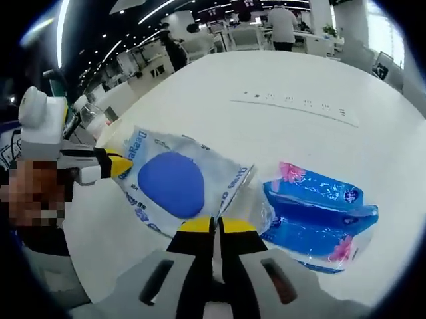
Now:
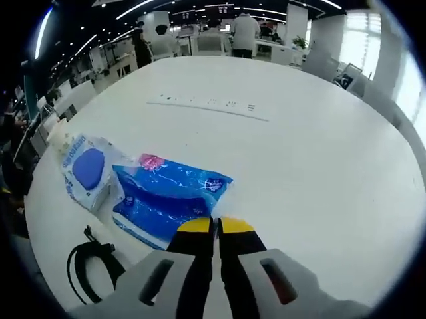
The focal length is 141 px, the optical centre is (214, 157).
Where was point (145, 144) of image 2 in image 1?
[224, 156]
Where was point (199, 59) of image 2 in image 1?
[246, 51]
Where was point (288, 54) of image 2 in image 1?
[323, 44]
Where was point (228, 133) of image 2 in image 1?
[329, 142]
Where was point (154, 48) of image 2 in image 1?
[187, 46]
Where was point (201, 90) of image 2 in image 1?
[271, 83]
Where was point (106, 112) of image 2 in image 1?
[150, 112]
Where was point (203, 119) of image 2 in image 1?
[294, 121]
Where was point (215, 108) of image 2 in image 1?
[301, 107]
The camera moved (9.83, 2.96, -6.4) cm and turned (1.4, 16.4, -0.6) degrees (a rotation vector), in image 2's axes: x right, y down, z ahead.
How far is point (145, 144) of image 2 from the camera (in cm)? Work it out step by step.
Match in image 1: (224, 156)
Lens distortion: too large to triangulate
Depth ≈ 26.4 cm
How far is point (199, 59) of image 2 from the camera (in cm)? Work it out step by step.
Match in image 1: (246, 51)
Lens distortion: too large to triangulate
Depth ≈ 74.4 cm
